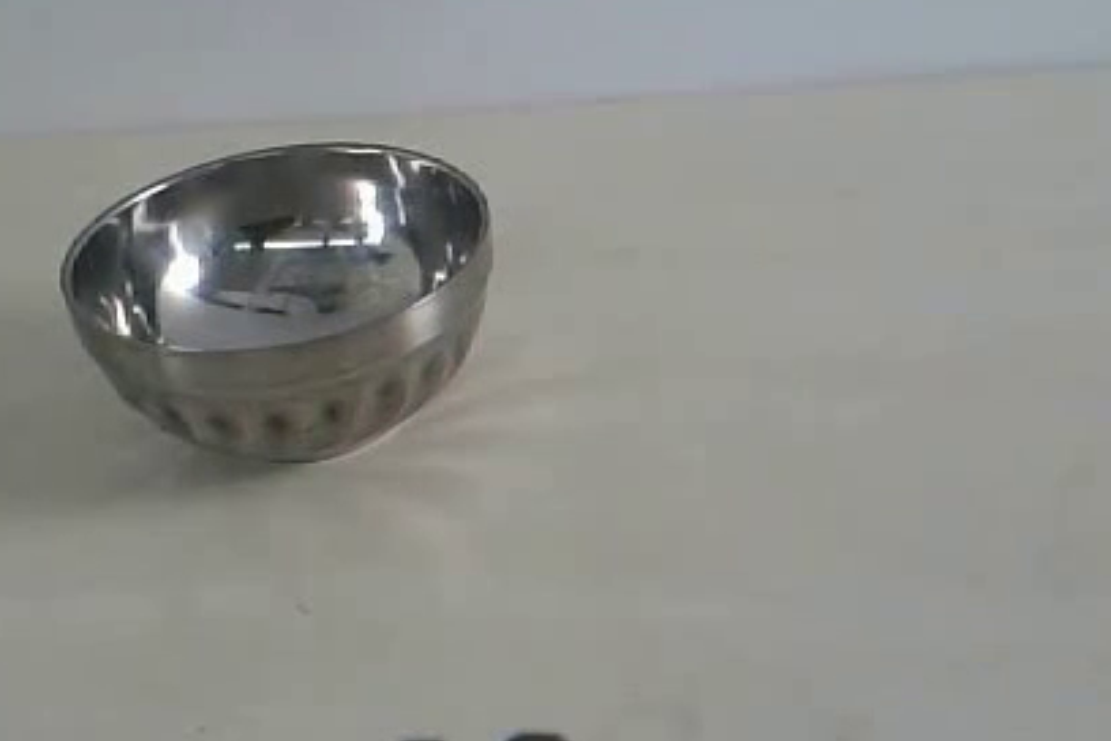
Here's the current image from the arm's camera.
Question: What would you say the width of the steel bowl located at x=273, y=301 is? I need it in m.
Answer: About 0.132 m.

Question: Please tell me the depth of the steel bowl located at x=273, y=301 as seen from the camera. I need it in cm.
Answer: About 47.7 cm.

